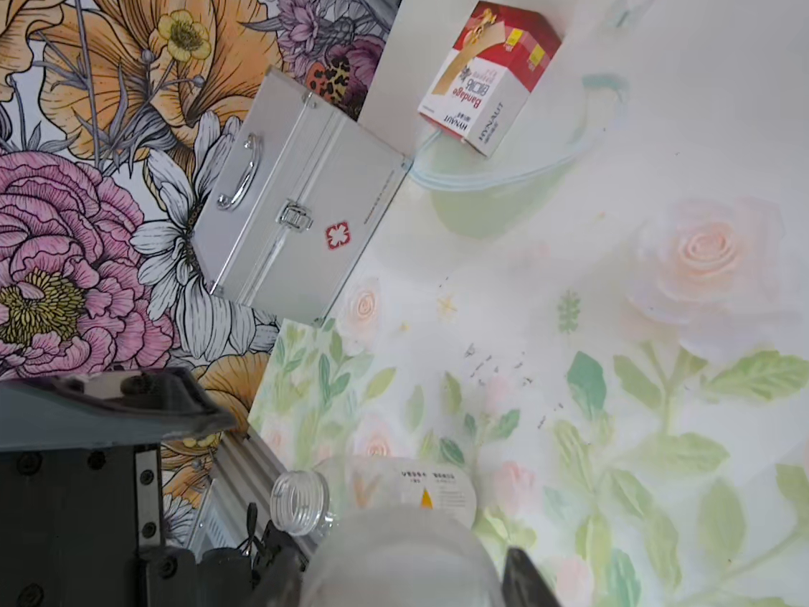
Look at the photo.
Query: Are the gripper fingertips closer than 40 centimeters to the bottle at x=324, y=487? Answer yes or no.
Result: yes
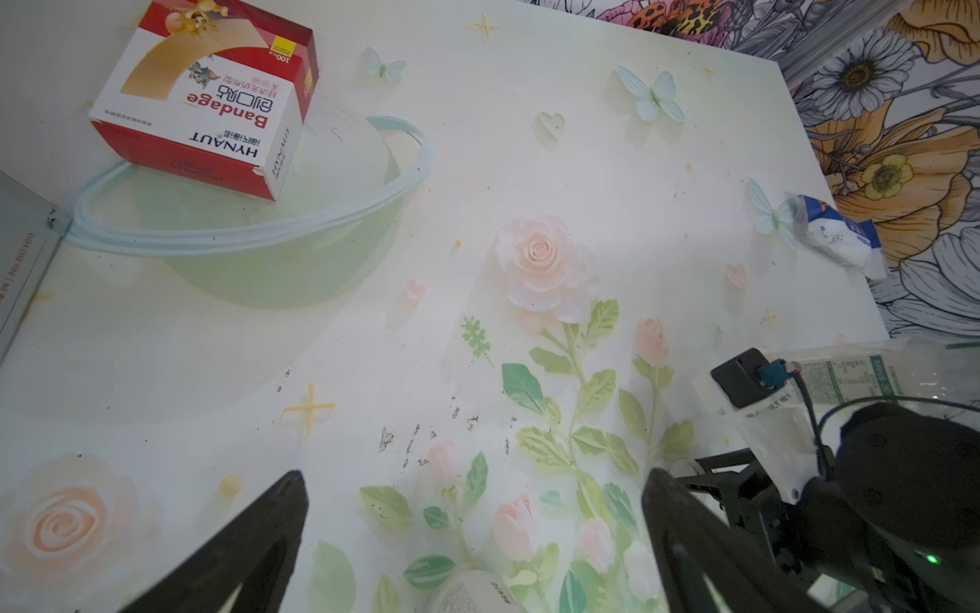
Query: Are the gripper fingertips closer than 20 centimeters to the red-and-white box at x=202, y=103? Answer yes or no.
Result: no
